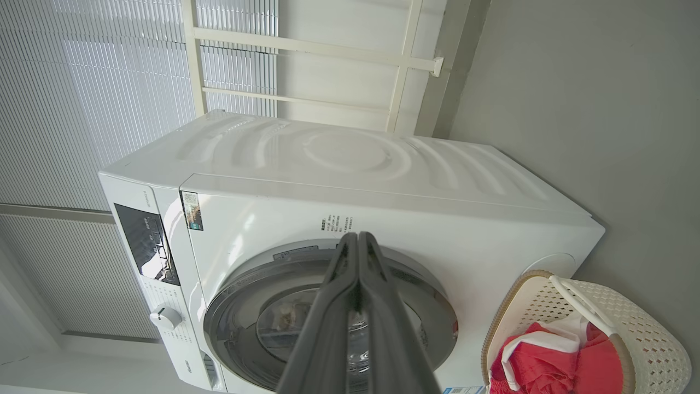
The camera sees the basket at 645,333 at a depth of 30 cm.
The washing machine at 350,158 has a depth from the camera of 54 cm.
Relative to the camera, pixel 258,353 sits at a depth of 53 cm.
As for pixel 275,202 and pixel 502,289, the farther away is pixel 502,289.
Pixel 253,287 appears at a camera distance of 42 cm.
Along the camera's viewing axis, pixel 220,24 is 105 cm out.
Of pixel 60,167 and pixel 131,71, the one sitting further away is pixel 60,167.
